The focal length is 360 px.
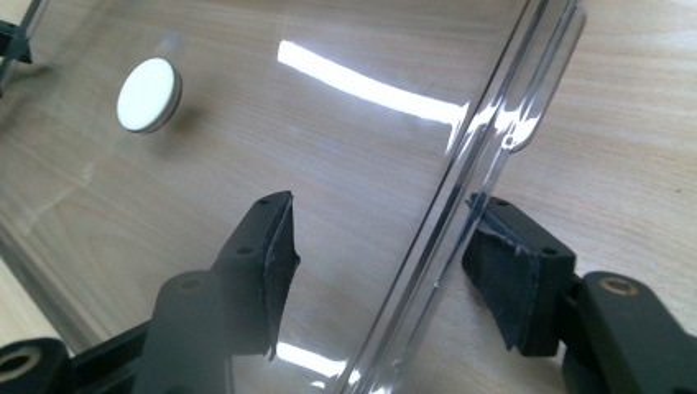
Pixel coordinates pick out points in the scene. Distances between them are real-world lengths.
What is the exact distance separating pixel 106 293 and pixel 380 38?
0.161 m

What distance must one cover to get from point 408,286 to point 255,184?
0.075m

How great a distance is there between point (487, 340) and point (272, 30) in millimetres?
171

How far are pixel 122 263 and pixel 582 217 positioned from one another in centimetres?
17.5

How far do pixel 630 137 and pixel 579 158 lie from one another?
0.052 feet

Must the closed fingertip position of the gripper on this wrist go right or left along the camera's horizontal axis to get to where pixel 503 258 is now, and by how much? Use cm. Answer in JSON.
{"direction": "right", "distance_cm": 2.4}

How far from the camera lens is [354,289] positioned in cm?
11.6

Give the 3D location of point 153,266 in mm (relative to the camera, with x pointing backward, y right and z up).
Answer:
(-147, -80, -29)

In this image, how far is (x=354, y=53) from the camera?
15.9 cm

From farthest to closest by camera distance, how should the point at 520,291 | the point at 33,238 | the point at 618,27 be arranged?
the point at 33,238, the point at 618,27, the point at 520,291

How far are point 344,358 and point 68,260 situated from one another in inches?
5.64

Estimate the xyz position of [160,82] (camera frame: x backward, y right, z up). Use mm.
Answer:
(-157, -83, 50)

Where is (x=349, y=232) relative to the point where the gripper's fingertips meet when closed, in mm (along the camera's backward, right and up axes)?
(-12, -8, -6)

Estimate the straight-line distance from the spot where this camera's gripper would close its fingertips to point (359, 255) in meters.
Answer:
0.016

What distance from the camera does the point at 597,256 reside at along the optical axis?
9.8cm

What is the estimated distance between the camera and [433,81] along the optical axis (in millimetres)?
139

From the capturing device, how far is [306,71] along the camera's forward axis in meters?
0.164

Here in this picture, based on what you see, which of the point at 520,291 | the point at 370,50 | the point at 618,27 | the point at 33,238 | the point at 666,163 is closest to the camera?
the point at 520,291

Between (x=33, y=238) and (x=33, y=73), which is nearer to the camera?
(x=33, y=238)

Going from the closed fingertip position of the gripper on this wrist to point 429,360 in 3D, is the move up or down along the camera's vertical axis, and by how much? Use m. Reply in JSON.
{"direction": "down", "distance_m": 0.040}

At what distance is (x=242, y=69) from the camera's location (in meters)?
0.179

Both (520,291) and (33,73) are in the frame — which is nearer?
(520,291)

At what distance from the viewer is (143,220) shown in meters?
0.159

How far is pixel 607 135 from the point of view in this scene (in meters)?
0.110

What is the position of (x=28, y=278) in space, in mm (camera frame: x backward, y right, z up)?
(-170, -153, -39)

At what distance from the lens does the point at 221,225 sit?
0.144m
